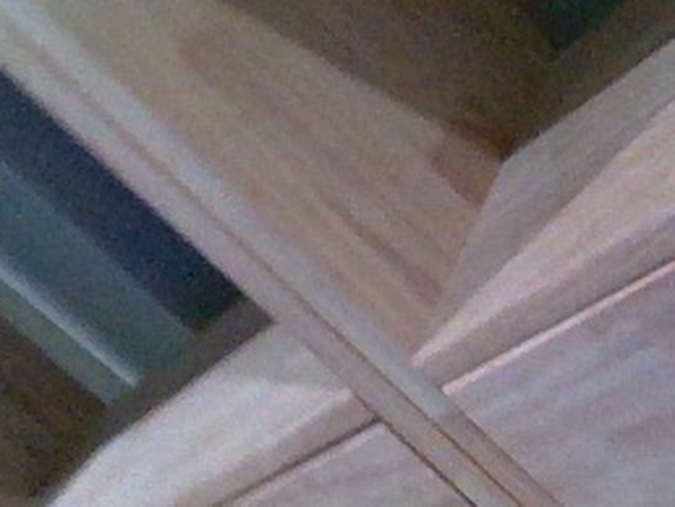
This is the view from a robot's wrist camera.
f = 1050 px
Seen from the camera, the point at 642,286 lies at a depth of 36 centimetres.
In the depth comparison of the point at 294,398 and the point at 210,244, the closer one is the point at 210,244.
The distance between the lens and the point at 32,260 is 111 centimetres.
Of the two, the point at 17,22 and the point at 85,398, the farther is the point at 85,398.
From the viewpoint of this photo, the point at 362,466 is 47 centimetres away.
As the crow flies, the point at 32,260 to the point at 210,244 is 74 centimetres.
